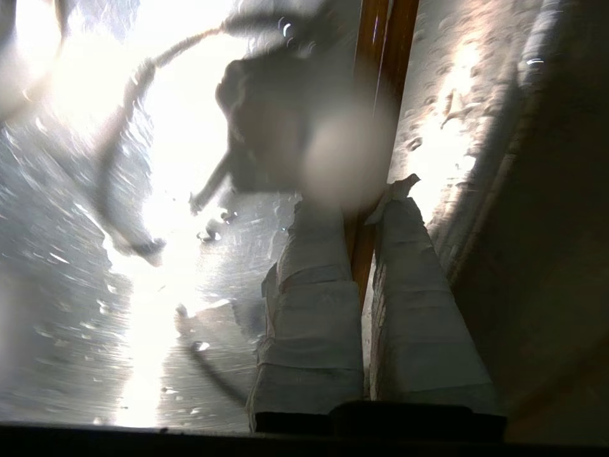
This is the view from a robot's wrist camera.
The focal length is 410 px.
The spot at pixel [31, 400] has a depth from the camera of 23.3 cm.
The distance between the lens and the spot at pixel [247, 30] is 15.7 cm.
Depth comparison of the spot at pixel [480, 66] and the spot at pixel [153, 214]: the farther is the spot at pixel [153, 214].
